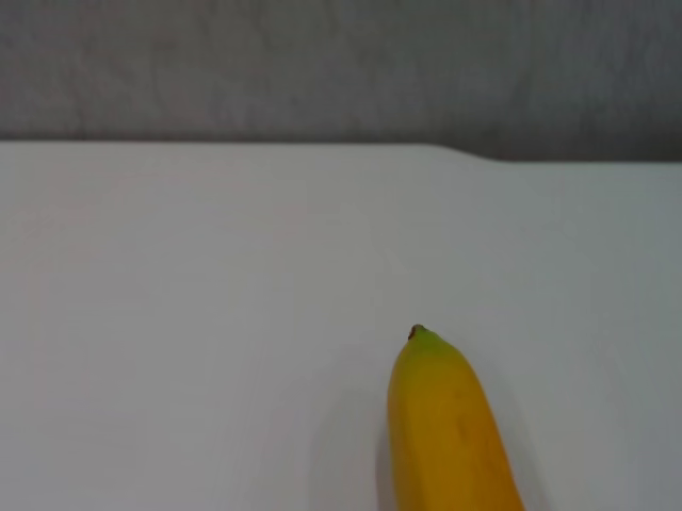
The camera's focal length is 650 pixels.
(1) Compute the depth of the spot at pixel (41, 459) in camera coordinates. (Unit: centimeters) Just the number.
Solution: 28.9
(2) Which would the camera see as farther away: the spot at pixel (261, 80) or the spot at pixel (63, 292)?
Solution: spot at pixel (261, 80)
(3) Camera distance of the spot at pixel (537, 241)? (Unit: centimeters) Just the number.
Solution: 39.8
(4) Estimate the real-world distance between the spot at pixel (523, 250) and the spot at pixel (63, 292). (Unit: centimeters) Just the number.
Solution: 26.6
(5) How much farther away does the spot at pixel (185, 46) sit than the spot at pixel (662, 482)? (Unit: centimeters) Just the number.
Solution: 14.2
(6) How far does the spot at pixel (523, 250) lie from the point of view of this shot? (Unit: centimeters) Just the number.
Solution: 39.2
(7) If you stretched a string from the spot at pixel (185, 46) straight to the spot at pixel (41, 459), how long would it be? (Unit: centimeters) Just the number.
Solution: 27.0
